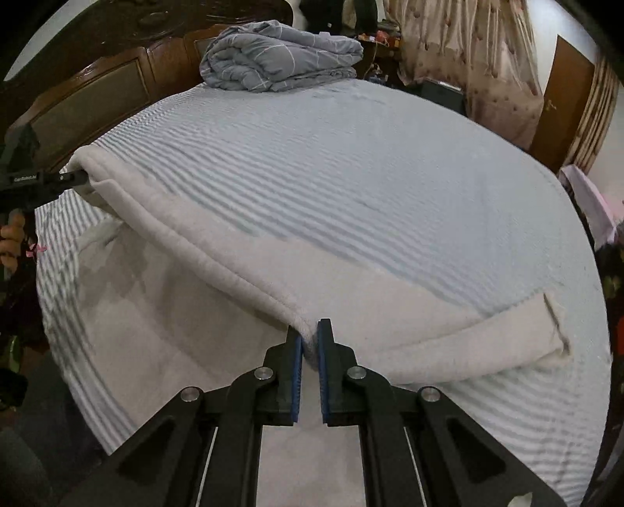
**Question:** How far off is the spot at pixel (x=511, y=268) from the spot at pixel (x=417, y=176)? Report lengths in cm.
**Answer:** It comes to 27.2 cm.

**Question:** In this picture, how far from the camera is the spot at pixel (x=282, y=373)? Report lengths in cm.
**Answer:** 7.9 cm, roughly.

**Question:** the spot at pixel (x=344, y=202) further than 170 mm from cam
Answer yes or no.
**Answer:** Yes

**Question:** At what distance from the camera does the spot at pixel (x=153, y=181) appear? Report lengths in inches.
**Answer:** Looks like 15.6 in.

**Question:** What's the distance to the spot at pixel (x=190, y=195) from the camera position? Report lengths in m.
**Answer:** 0.373 m.

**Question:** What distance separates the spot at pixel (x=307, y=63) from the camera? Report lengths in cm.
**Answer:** 72.4 cm.

